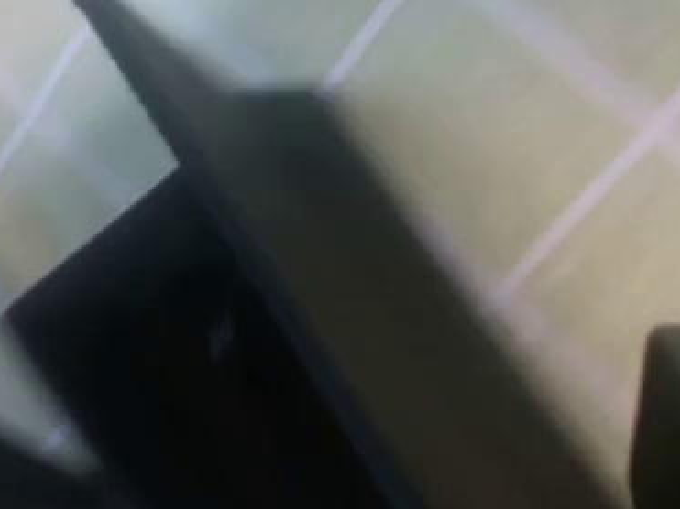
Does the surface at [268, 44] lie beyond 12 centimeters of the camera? Yes
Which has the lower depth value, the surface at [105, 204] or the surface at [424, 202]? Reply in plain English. The surface at [424, 202] is closer to the camera.
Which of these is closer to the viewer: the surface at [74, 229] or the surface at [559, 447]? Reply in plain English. The surface at [559, 447] is closer.
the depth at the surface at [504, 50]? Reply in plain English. It's 20.4 centimeters away.
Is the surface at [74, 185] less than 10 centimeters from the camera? No
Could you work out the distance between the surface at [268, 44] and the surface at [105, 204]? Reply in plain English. I get 5.4 centimeters.
